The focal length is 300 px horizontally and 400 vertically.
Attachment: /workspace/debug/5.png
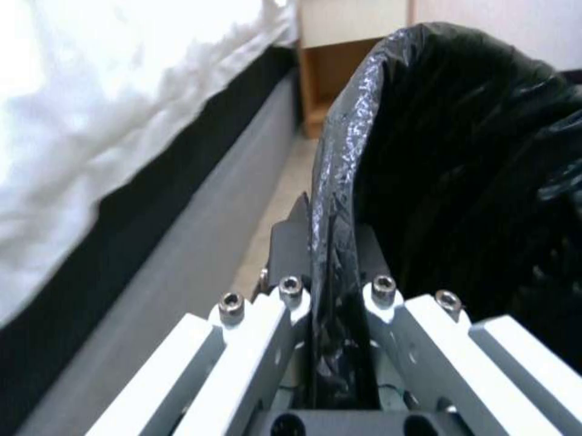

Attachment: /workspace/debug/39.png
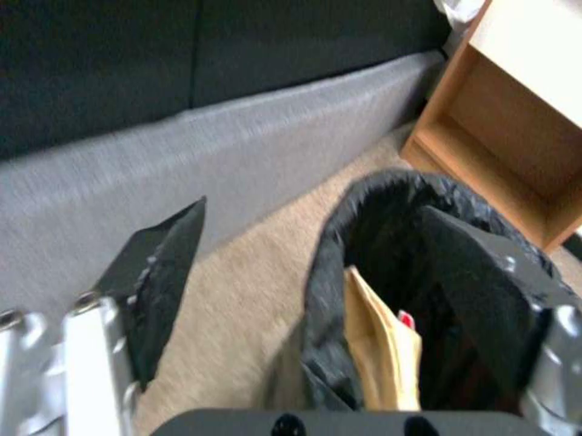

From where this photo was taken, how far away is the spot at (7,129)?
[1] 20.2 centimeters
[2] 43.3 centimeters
[1]
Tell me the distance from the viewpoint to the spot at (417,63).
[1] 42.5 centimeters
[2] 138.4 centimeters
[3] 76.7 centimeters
[3]
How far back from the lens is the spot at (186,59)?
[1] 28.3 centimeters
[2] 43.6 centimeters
[1]
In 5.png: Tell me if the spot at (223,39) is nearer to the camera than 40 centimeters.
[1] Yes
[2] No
[2]
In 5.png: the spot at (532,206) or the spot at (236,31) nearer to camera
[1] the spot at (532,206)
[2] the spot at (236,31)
[1]
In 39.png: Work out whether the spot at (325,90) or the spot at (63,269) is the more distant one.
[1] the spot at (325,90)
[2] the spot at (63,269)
[1]
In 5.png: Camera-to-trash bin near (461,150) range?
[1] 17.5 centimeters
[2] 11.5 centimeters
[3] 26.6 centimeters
[1]
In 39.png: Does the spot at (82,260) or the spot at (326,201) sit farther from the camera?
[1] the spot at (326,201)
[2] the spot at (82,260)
[1]
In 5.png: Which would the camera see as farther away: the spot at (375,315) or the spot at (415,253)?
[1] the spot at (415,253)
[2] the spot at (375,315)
[1]
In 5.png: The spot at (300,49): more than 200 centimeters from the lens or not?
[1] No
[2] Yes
[1]
